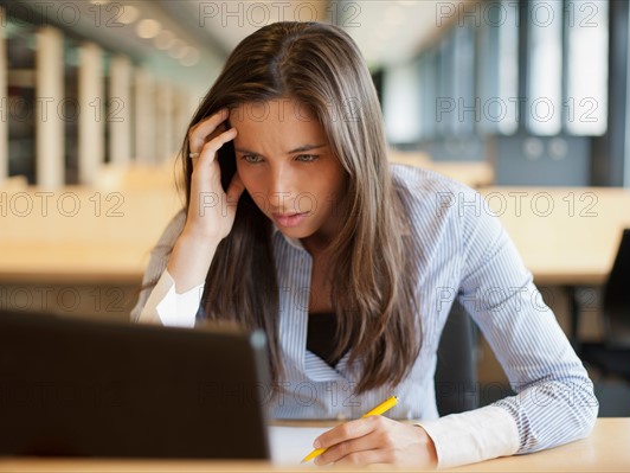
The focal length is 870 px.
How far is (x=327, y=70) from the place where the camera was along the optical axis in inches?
53.6

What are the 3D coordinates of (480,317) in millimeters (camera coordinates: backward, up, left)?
(-1492, -138, -283)

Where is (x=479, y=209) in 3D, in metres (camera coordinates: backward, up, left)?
(-1.51, 0.05, -0.28)

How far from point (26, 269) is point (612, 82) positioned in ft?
14.3

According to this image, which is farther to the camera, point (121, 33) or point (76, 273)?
point (121, 33)

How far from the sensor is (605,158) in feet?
19.5

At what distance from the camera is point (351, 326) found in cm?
146

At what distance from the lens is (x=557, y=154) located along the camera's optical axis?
20.2 ft

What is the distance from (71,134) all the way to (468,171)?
21.6ft

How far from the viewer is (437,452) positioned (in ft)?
3.68

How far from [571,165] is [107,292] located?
385cm

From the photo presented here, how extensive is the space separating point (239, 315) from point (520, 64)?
25.7 ft

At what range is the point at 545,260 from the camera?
318 centimetres

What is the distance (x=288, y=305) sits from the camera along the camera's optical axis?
1.52 meters

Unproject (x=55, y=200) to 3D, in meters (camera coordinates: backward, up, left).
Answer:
(-3.45, 0.14, 1.03)

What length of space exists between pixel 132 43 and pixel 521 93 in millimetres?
7661

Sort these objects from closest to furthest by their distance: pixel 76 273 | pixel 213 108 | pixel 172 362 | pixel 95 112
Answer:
pixel 172 362, pixel 213 108, pixel 76 273, pixel 95 112

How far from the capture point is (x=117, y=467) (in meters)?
0.60

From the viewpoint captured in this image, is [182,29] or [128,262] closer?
[128,262]

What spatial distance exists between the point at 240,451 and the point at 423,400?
93cm

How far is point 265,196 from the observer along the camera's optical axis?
4.61 ft

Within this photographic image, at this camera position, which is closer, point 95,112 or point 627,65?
point 627,65

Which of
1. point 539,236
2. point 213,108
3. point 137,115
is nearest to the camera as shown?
point 213,108
